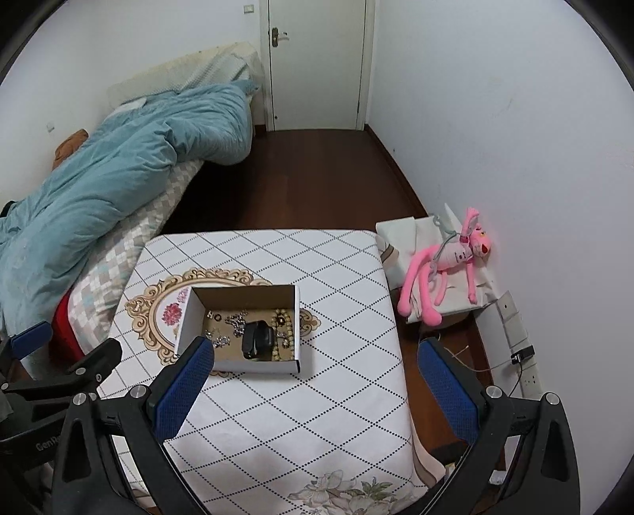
Checking: how far is the surface at (x=327, y=342) from the surface at (x=234, y=296)? Report lengths in cm. No need to be exact. Spell it out.
seventeen centimetres
What's the range from the camera to the surface at (x=327, y=342)? Report lengths in cm. No need to be exact. Spell it out.
thirty-nine centimetres
Now determine: the surface at (x=330, y=104) or the surface at (x=472, y=188), which is farther from the camera?
the surface at (x=330, y=104)
Give me the difference in range between the surface at (x=117, y=199) and the surface at (x=234, y=296), the first being farther. Report lengths in cm. No need to be exact. Spell it out.
seven centimetres
Checking: how far is the surface at (x=253, y=346) from my camera right now? Report lengths in cm. No need to be exact. Spell it out.
thirty-two centimetres
